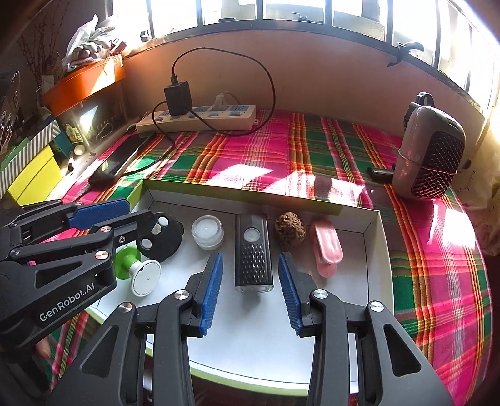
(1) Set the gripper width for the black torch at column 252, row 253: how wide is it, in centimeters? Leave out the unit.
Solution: 2.6
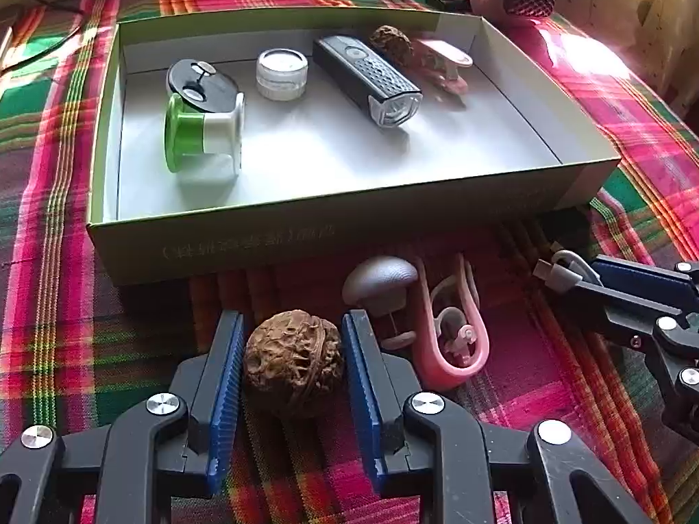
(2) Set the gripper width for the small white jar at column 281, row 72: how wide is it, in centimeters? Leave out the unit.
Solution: 2.7
